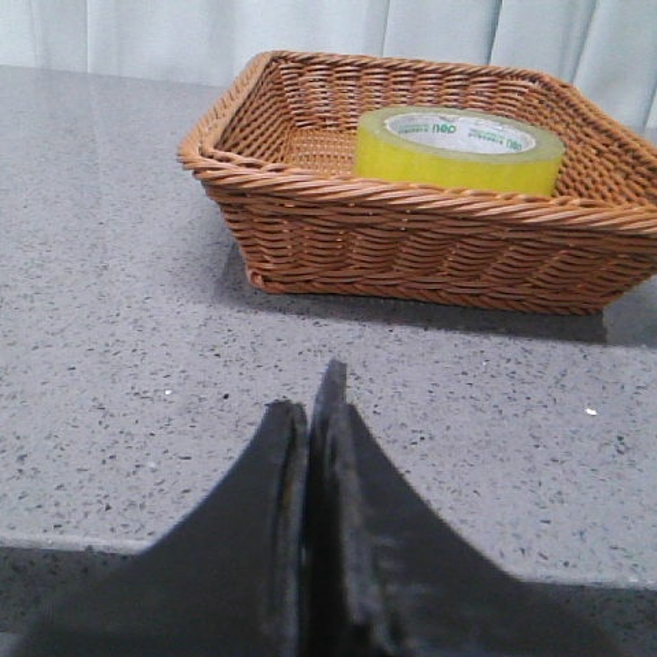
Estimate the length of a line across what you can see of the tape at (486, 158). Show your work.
Actual span ≈ 10.3 cm
Edges: (358, 137), (562, 161)
Apparent span = sqrt((562 - 358)^2 + (161 - 137)^2) = 205 px
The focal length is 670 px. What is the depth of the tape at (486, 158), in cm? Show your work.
Depth = focal length * actual span / apparent span = 670 * 10.3 / 205 = 33.7 cm
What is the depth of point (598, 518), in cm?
20.7
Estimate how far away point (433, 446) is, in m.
0.23
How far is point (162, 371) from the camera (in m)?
0.25
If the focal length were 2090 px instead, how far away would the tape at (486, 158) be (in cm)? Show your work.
Depth = focal length * actual span / apparent span = 2090 * 10.3 / 205 = 105.0 cm
